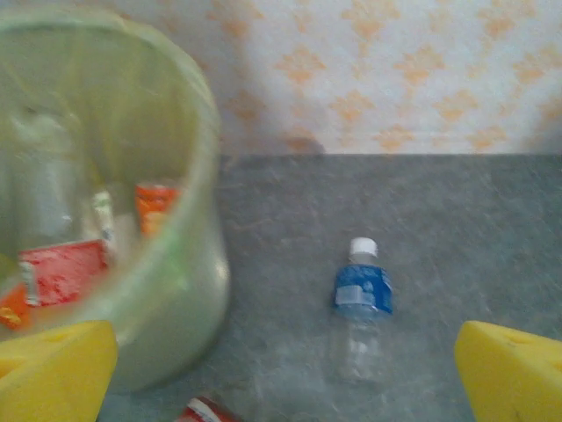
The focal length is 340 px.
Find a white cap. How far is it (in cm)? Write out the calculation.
Pixel: (362, 245)
Edges: (351, 246), (377, 247)
Size in the image = √((377 - 351)² + (247 - 246)²) = 26 px
Physical size ≈ 3.2 cm
Depth = focal length × physical size / size in the image = 340 × 3.2 / 26 = 41.8 cm
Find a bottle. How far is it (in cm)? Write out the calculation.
Pixel: (362, 292)
Edges: (357, 380), (367, 238)
Size in the image = √((367 - 357)² + (380 - 238)²) = 142 px
Physical size ≈ 16.0 cm
Depth = focal length × physical size / size in the image = 340 × 16.0 / 142 = 38.3 cm
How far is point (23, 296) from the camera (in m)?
0.30
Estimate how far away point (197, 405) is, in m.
0.32
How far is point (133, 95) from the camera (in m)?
0.28
